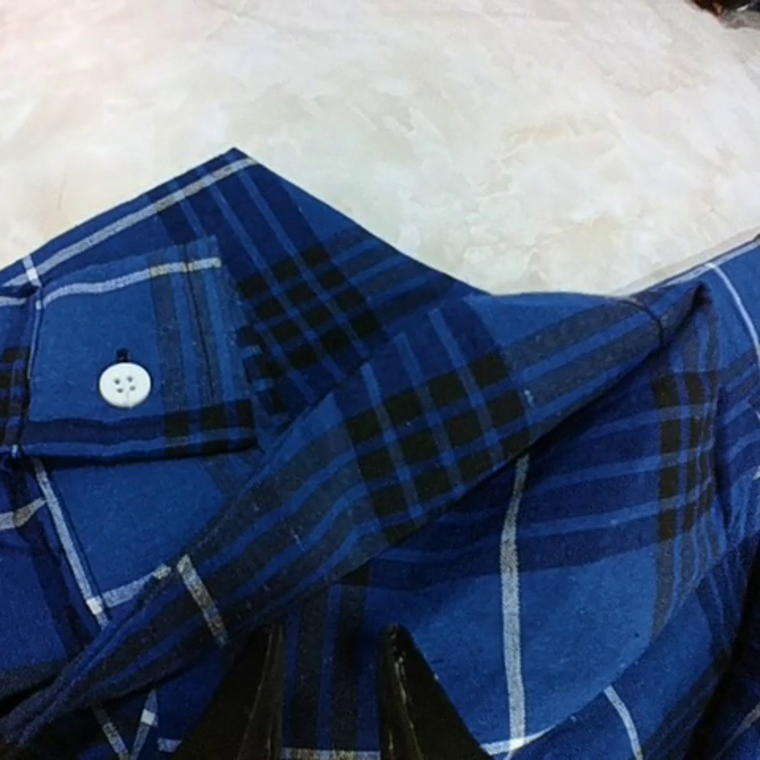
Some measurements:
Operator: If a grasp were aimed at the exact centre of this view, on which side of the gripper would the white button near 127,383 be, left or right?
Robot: left
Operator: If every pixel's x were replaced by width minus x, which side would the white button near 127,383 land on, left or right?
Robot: right
